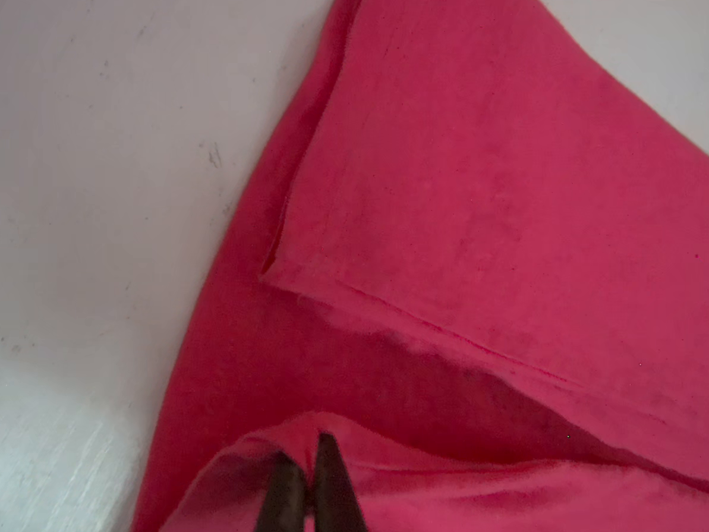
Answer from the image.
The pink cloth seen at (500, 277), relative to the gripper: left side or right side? Right
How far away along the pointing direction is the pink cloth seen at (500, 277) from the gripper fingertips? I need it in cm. 6.2 cm
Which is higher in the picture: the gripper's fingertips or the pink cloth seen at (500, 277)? The pink cloth seen at (500, 277)
